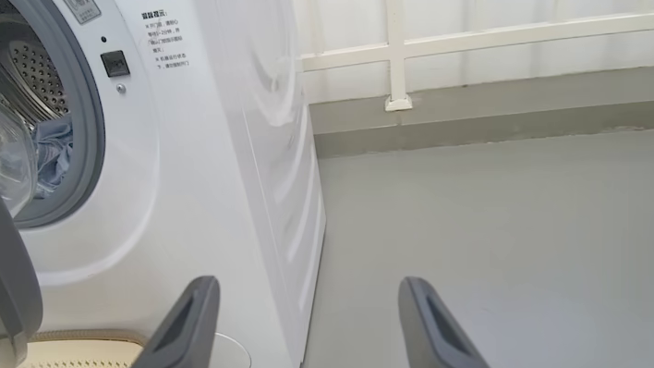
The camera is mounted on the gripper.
With the spot at (427, 261) set to zero depth, the spot at (523, 169) sits at 23.7 centimetres.
The white railing at (580, 24) is at a depth of 112.3 centimetres.
Between the spot at (333, 215) and the spot at (76, 91), the more distant from the lens is the spot at (333, 215).
In this photo, of the spot at (266, 3) and the spot at (581, 119), the one closer to the camera is the spot at (266, 3).
The spot at (79, 317) appears at a camera distance of 54.4 centimetres.
The white railing at (580, 24) and the spot at (79, 317) sit about 120.8 centimetres from each other.
